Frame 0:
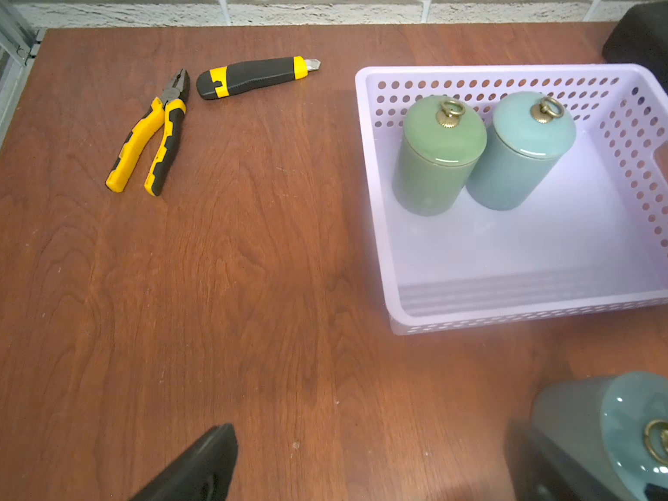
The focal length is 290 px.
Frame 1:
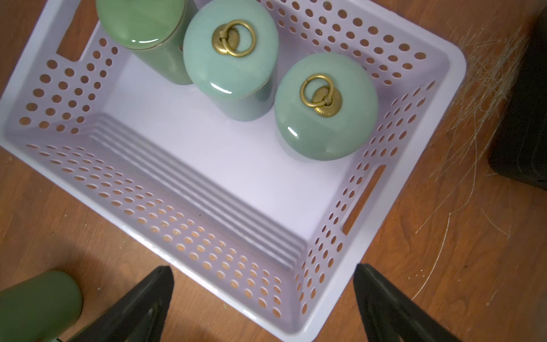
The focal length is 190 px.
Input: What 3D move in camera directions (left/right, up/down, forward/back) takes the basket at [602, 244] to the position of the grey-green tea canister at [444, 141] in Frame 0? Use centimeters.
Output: Left by 20.2 centimetres; up by 8.0 centimetres; back by 7.6 centimetres
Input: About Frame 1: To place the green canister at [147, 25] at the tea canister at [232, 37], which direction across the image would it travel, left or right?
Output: Right
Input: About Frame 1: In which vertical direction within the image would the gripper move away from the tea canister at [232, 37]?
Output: Down
